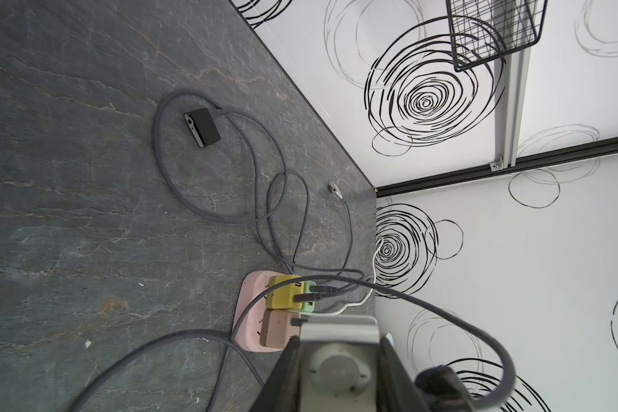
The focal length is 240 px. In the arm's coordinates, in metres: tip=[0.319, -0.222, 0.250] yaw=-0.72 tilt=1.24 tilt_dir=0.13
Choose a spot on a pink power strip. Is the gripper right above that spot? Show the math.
Pink power strip: pixel (252, 318)
Going straight down, the gripper lands at: (86, 320)
Gap right in the picture: about 0.150 m
Gap up in the picture: about -0.008 m
Picture right, in the arm's axes = (cos(yaw), sin(yaw)) = (cos(-0.72), sin(-0.72)) = (0.752, -0.659)
Picture up, in the arm's axes = (-sin(yaw), cos(yaw)) = (0.659, 0.752)
Move = gap right * picture right + gap up * picture up = 0.150 * (0.752, -0.659) + (-0.008) * (0.659, 0.752) = (0.108, -0.105) m
New position = tip + move = (0.319, -0.222) + (0.108, -0.105) = (0.427, -0.327) m
Length of the move = sqrt(0.108^2 + (-0.105)^2) = 0.151 m
Lined up (within 0.02 m)? 0.151 >= 0.02, so no
